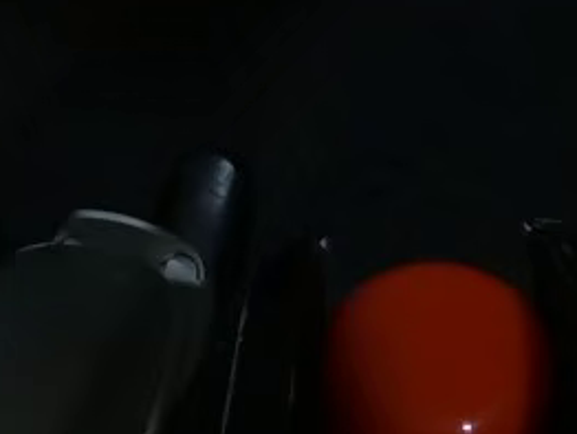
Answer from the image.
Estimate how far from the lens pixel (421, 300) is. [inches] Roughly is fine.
4 inches
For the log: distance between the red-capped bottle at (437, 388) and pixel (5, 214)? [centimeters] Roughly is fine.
63 centimeters
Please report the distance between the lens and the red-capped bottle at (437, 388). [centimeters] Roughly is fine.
8 centimeters
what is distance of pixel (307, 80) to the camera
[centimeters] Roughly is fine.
65 centimeters
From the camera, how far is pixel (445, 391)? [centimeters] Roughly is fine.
8 centimeters
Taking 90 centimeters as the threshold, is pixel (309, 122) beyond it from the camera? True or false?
False
